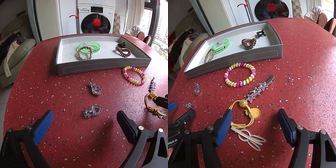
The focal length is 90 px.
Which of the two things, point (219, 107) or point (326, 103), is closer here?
point (326, 103)

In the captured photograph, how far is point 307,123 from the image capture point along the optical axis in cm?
9.9

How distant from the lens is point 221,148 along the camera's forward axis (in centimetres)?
10.7

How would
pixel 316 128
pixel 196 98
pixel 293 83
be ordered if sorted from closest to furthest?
pixel 316 128
pixel 293 83
pixel 196 98

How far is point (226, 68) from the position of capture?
209 millimetres

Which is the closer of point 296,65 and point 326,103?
point 326,103

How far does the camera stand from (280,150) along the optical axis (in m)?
0.089

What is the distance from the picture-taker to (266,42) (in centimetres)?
23.0

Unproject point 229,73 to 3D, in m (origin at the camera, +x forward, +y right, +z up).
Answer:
(0.195, -0.052, 0.024)

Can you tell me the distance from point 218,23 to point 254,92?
1.127m

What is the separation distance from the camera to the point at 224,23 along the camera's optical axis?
835 millimetres

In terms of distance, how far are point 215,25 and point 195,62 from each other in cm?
93.1

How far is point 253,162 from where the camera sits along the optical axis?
0.086 m

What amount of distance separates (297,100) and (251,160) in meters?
0.119

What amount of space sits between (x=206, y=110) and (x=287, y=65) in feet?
0.642

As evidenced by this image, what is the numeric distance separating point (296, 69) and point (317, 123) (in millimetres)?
112

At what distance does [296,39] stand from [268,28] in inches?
5.17

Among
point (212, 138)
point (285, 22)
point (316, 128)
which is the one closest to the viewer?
point (212, 138)

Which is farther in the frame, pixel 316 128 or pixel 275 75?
pixel 275 75

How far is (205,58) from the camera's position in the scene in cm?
25.5

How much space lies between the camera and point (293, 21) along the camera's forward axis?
328 mm

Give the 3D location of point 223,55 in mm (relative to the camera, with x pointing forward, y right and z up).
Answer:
(244, -87, 88)

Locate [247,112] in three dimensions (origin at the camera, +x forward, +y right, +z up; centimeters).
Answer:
(12.9, -0.7, -4.3)
